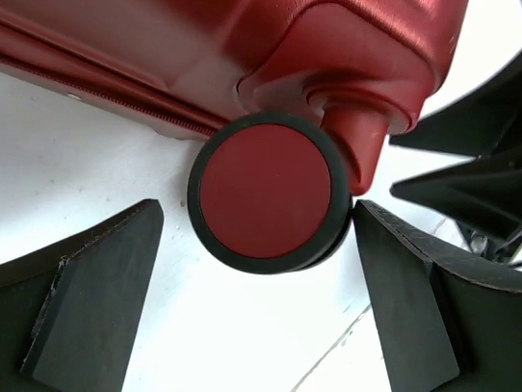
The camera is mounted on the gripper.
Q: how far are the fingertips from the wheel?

1.8 centimeters

